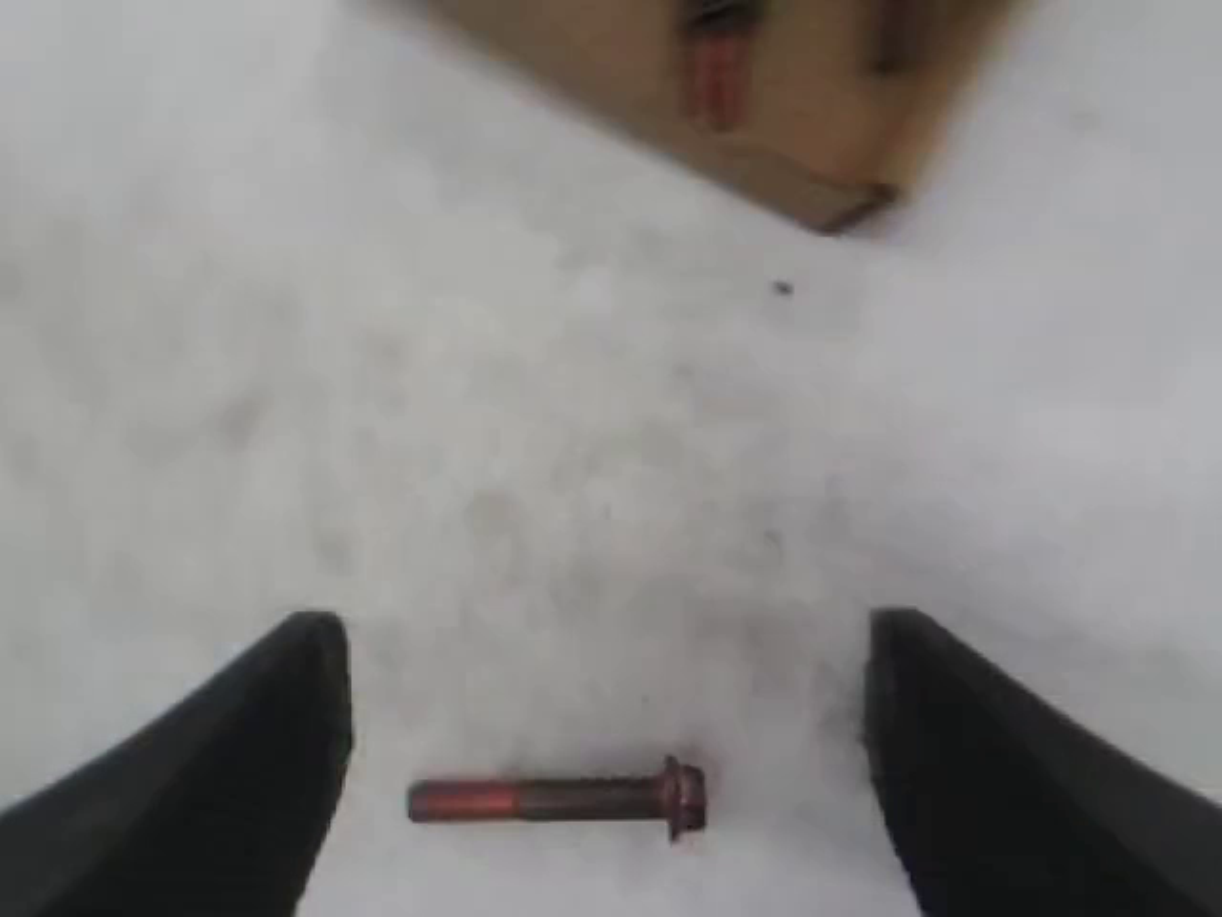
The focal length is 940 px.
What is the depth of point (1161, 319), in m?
0.268
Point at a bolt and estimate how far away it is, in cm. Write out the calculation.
Pixel: (556, 795)
Edge pixels: (407, 798), (705, 798)
Apparent span = 705 - 407 = 298 px
Physical span: about 7.7 cm
Depth = focal length * physical span / apparent span = 940 * 7.7 / 298 = 24.3 cm
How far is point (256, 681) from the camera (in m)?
0.095
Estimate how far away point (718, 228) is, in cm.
25.8
